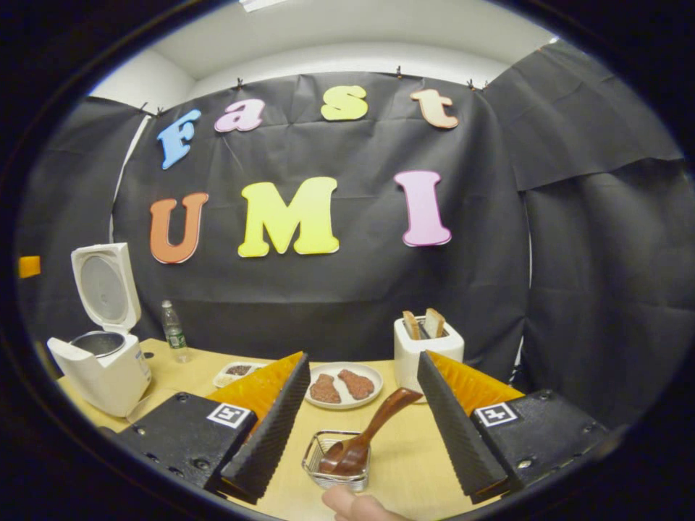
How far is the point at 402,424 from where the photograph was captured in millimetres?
315

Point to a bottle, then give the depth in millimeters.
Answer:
[172, 332], 512 millimeters

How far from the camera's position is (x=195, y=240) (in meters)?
0.728

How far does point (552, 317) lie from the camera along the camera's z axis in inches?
21.79

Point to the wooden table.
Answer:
(418,464)

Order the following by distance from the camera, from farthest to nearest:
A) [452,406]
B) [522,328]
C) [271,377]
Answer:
[522,328] → [271,377] → [452,406]

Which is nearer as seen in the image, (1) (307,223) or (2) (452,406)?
(2) (452,406)

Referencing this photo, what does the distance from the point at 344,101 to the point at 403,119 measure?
27.9cm

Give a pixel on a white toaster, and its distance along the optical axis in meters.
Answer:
[411, 354], 0.371 meters

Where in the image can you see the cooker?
[103,362]

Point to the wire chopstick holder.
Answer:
(337,464)

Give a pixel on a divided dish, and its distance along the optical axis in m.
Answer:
[237, 373], 0.511 m

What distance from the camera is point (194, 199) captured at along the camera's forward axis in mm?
729

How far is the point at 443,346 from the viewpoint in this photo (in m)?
0.364

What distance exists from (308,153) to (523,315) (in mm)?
1110

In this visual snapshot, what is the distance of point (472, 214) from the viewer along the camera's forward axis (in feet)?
2.397

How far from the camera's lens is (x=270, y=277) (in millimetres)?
740

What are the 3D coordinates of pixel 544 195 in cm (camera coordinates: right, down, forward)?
(71.8, -28.0, 58.1)

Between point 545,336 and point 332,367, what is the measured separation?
0.774 metres

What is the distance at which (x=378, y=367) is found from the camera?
572mm

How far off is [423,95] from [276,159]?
30.33 inches

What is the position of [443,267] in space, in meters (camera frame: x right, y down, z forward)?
(0.323, 0.026, 0.729)

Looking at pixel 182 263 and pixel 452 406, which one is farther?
pixel 182 263
